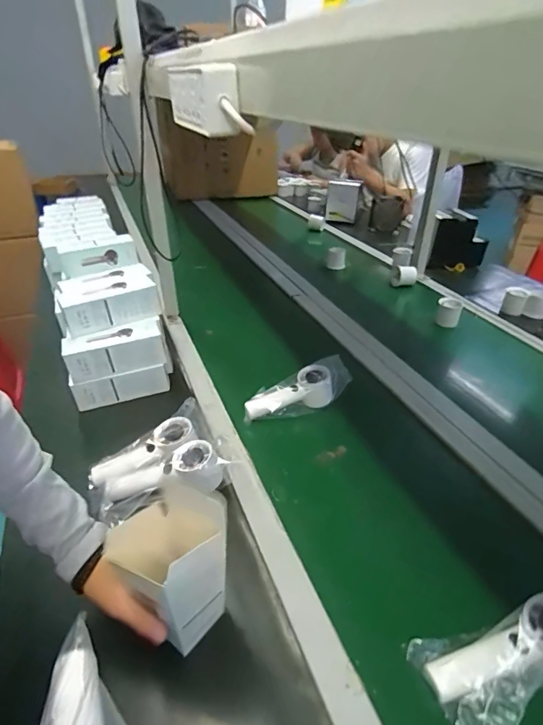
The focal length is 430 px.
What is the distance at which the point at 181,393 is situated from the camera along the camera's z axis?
0.817 metres

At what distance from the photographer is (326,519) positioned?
0.572 meters

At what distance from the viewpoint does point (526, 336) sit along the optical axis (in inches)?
39.88

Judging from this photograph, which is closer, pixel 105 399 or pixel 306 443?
pixel 306 443

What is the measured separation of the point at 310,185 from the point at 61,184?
1.255 m

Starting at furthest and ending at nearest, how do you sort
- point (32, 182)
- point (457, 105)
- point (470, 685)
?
1. point (32, 182)
2. point (470, 685)
3. point (457, 105)

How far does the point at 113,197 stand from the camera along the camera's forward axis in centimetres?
235.8

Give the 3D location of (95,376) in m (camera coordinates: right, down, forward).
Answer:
(-0.308, 0.032, 0.752)

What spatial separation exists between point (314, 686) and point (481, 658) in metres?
0.164

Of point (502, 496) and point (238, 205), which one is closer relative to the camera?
point (502, 496)

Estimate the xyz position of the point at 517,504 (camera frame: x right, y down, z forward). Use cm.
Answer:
(34.7, 20.5, 57.6)

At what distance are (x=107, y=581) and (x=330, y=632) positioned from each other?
235 millimetres

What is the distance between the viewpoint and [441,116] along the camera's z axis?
209mm

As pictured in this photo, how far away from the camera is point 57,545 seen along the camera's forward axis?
38.7 centimetres

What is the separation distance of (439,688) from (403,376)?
22.68 inches

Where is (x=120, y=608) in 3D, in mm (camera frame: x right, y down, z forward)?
(-143, 235, 380)

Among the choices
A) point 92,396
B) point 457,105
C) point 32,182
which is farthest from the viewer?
point 32,182

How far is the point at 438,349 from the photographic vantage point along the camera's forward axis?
108.9 cm

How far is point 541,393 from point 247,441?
2.191 feet

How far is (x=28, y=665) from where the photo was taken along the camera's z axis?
1.443 feet

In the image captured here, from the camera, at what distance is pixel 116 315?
78.2cm

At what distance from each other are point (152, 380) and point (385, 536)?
49.2 cm

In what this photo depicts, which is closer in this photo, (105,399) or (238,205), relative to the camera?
(105,399)
